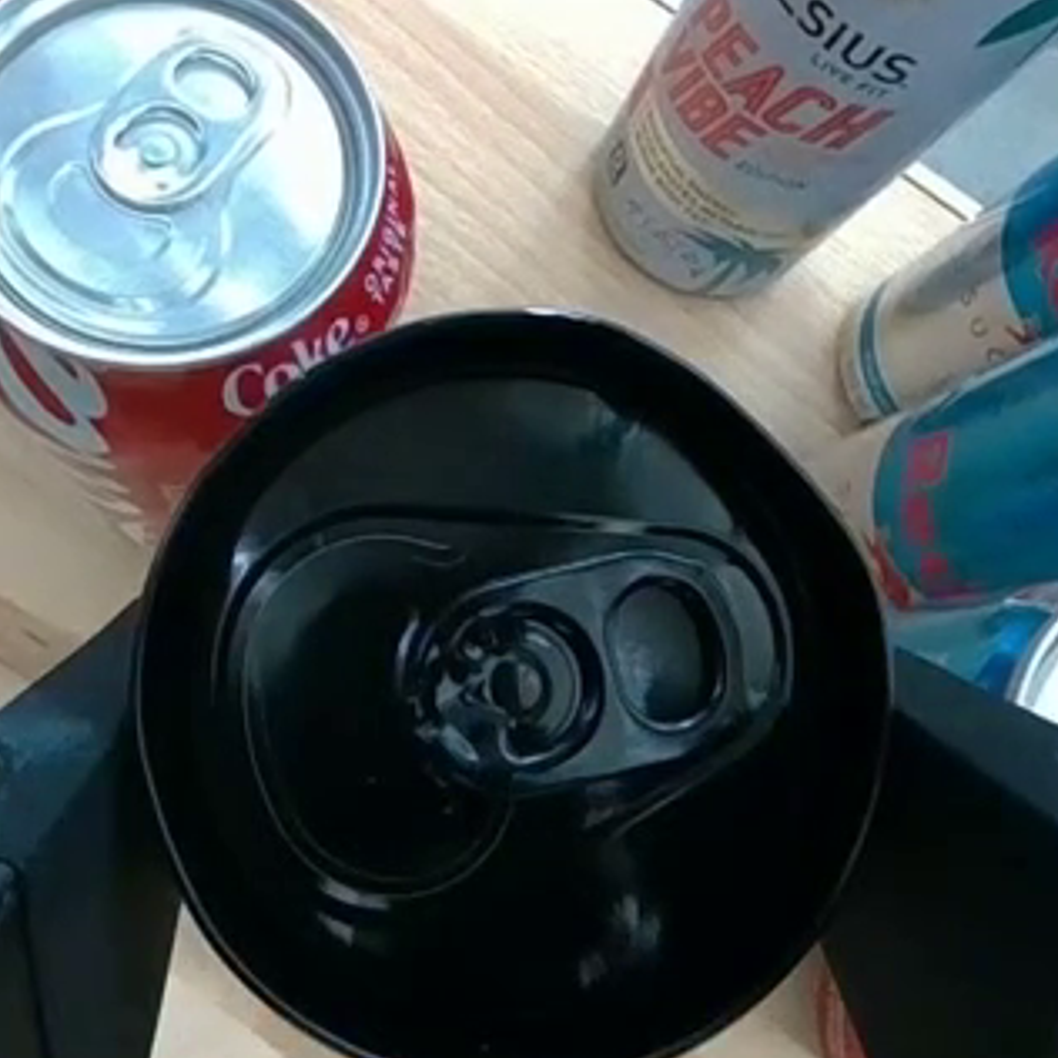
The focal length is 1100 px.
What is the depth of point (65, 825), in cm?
6.8
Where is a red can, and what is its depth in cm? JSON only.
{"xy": [162, 162], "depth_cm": 12.8}
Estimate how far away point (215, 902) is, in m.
0.08
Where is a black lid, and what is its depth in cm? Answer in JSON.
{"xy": [513, 657], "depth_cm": 7.9}
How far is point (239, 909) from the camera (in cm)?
7.6
